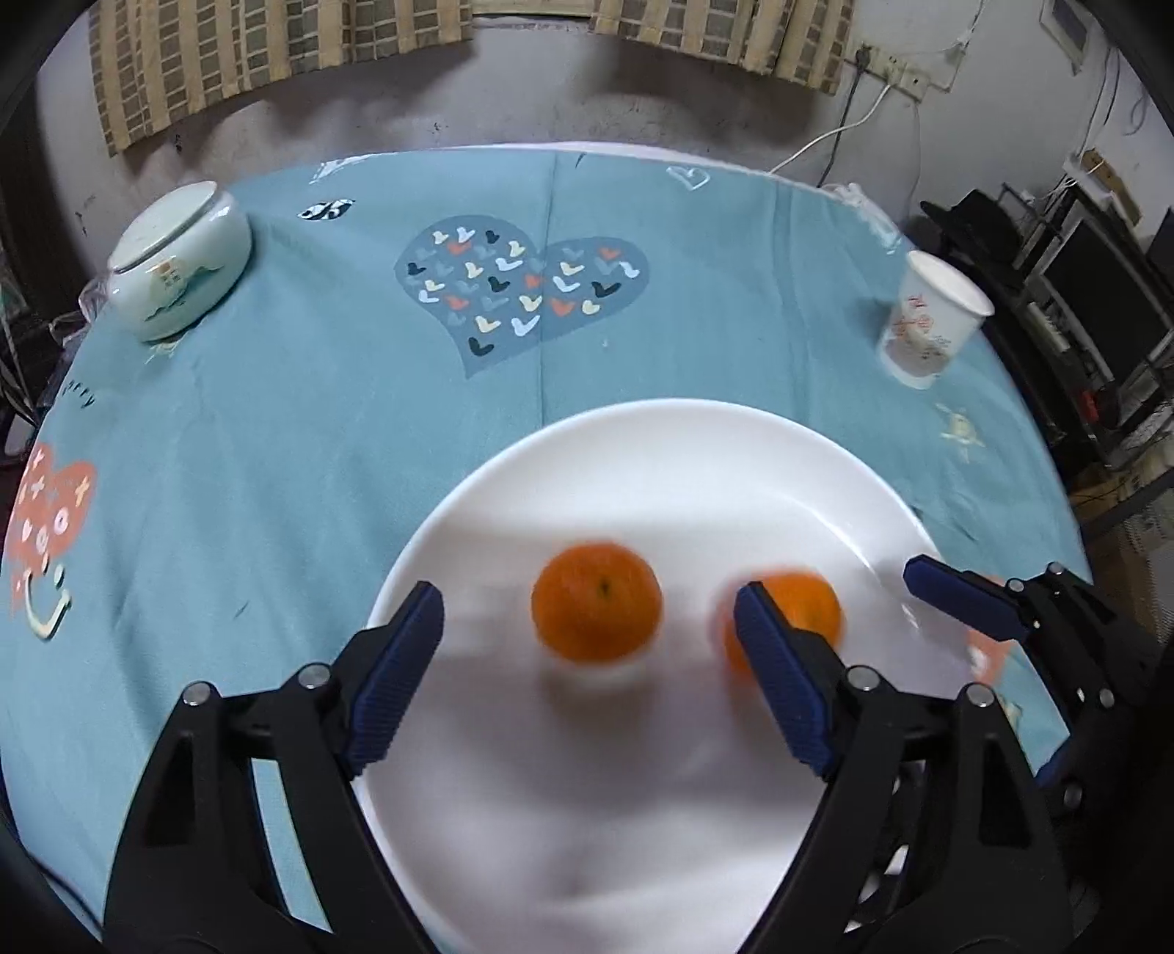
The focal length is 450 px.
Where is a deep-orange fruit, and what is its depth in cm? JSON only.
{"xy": [596, 601], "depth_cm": 13.7}
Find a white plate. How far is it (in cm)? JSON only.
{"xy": [540, 813], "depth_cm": 12.7}
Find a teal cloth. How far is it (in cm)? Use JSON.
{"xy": [266, 459], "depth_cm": 18.6}
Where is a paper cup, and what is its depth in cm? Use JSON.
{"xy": [939, 310], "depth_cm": 21.0}
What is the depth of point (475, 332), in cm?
24.1
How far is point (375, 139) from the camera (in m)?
0.661
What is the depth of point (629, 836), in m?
0.125
